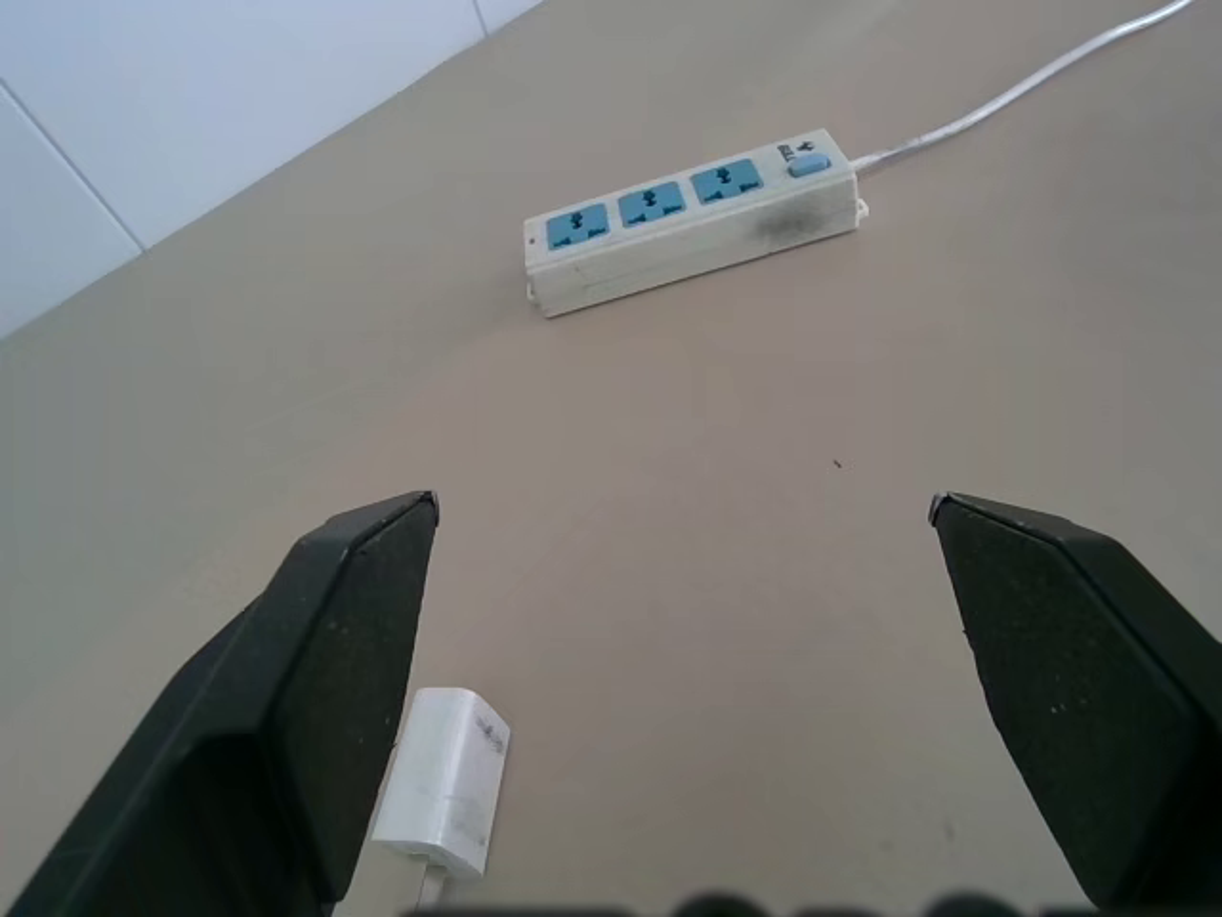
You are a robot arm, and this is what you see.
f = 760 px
The straight-line distance between the charger and the strip is 279 mm.
At full length, the strip measures close to 171 mm.
The strip is at a depth of 380 mm.
